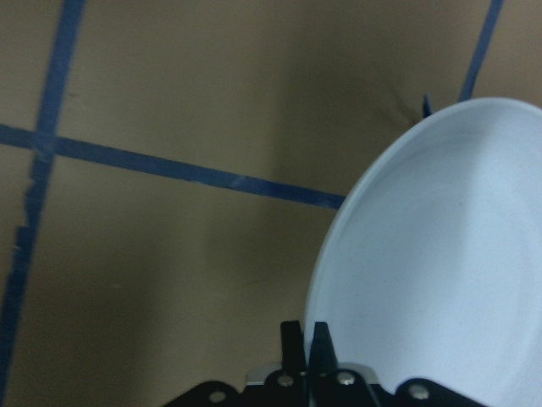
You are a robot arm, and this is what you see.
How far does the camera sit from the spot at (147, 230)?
Somewhere near 226 mm.
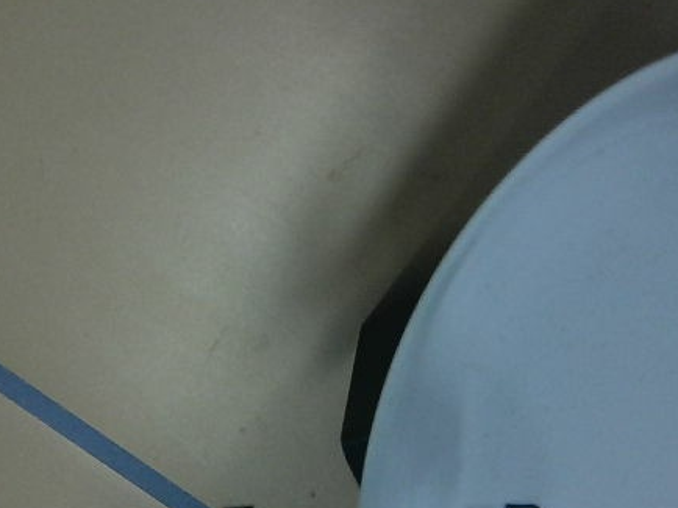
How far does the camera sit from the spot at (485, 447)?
Somewhere near 181 mm.
